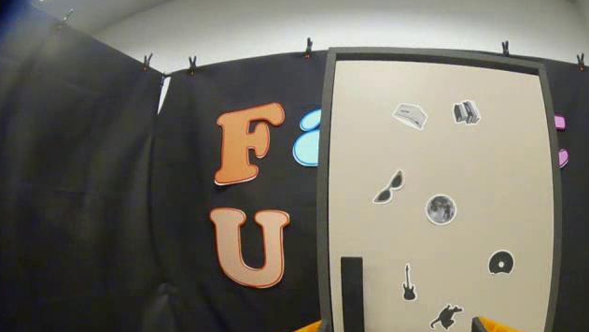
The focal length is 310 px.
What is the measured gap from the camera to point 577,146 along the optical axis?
2.308 ft

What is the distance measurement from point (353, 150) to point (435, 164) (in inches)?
4.54

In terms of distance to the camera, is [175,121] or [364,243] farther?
[175,121]

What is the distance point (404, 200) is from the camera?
382 millimetres

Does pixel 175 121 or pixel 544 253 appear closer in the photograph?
pixel 544 253

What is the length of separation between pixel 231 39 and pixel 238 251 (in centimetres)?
120.0

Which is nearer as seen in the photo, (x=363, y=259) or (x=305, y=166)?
(x=363, y=259)

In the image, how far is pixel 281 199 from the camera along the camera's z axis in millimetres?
959

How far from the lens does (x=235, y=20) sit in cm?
153.4

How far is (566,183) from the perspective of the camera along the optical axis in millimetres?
693

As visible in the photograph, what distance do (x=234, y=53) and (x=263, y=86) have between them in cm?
51.3

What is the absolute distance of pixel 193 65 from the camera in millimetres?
1292

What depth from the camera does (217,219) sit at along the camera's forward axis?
1.032 metres

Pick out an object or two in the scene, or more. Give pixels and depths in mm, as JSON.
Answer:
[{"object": "shoe cabinet", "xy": [437, 240], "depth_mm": 358}]

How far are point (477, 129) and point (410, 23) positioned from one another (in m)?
1.243

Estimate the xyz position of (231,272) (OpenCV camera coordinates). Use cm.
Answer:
(-23.8, 39.6, 97.7)

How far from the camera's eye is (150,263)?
102.6cm

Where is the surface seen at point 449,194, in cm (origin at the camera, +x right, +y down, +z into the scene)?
(20.4, 4.1, 36.6)
